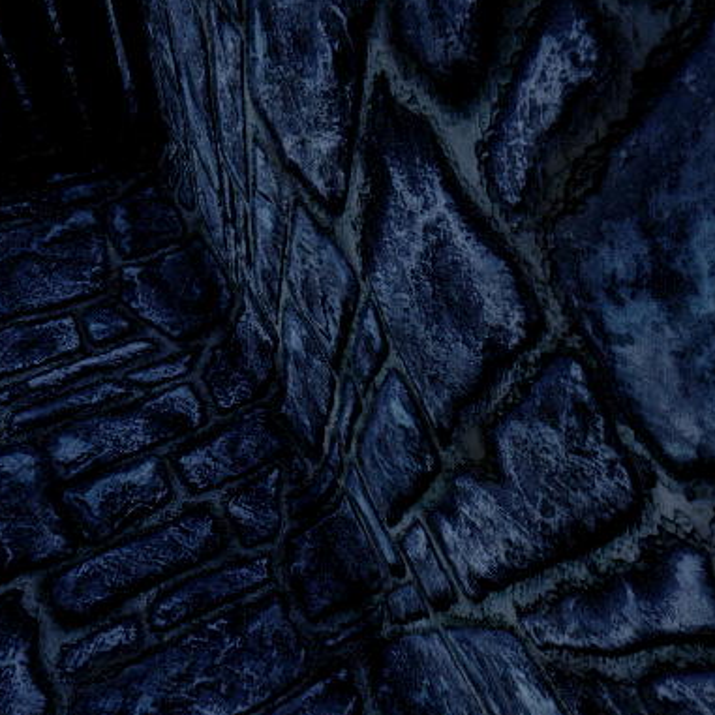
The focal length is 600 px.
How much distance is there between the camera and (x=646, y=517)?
3.69ft

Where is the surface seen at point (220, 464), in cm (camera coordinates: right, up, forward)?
(-88, -70, 415)

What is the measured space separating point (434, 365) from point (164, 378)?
304 cm

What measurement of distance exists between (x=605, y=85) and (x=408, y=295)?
0.96 m

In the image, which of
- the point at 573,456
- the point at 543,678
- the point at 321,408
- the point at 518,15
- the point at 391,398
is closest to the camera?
the point at 518,15

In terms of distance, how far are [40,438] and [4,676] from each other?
1338mm

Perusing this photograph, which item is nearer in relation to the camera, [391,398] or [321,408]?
[391,398]

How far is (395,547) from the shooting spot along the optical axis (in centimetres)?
290

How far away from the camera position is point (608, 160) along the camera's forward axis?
0.90m

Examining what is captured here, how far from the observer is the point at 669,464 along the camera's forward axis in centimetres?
102

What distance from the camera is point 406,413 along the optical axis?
2.12 m

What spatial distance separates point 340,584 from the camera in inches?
150

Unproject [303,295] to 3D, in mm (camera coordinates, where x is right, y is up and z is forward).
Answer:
(-233, 289, 2792)

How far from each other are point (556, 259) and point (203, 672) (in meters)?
3.43

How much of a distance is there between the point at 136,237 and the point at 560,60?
4.46m

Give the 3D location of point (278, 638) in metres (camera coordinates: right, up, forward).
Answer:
(-0.44, -1.67, 3.72)

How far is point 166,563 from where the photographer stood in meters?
3.84

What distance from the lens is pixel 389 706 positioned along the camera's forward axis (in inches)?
140

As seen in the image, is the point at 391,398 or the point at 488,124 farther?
the point at 391,398

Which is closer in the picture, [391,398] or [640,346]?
[640,346]

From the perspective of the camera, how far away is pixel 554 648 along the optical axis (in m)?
1.71

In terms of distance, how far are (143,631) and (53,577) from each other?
615mm

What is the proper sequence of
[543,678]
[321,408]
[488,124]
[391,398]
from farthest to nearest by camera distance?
[321,408]
[391,398]
[543,678]
[488,124]
